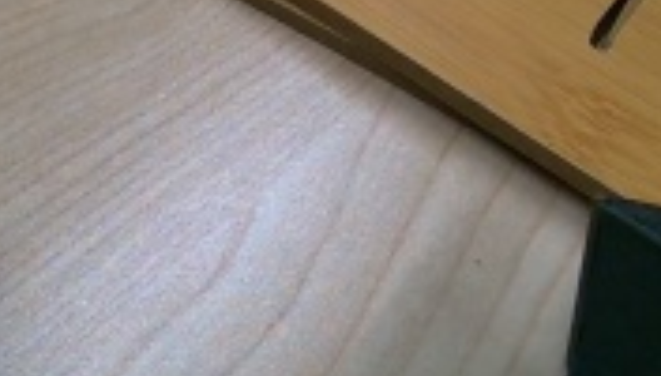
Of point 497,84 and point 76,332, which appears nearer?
point 76,332

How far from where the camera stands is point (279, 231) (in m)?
0.113

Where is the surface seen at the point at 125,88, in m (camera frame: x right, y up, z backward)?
(-0.031, 0.015, -0.119)

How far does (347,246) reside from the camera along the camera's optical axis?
4.47 inches

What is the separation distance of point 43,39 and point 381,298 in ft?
0.209

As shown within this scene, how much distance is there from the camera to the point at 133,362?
0.099 meters

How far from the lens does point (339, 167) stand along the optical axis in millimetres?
120

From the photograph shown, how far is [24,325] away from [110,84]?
3.9cm

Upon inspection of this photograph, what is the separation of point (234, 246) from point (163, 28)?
0.039 meters

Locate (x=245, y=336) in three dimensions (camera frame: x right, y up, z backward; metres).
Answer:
(-0.011, -0.019, -0.104)

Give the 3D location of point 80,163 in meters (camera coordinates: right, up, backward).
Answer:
(-0.035, 0.003, -0.111)

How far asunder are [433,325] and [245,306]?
0.025 metres

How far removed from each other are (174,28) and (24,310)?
5.1 cm

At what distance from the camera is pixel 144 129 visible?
0.382 feet

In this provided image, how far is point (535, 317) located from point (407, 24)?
1.79 inches

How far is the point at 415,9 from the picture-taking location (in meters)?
0.127

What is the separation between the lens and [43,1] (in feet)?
0.408

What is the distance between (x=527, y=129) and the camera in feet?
0.392

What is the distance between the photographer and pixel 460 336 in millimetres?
110

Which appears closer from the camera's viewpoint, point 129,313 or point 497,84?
point 129,313
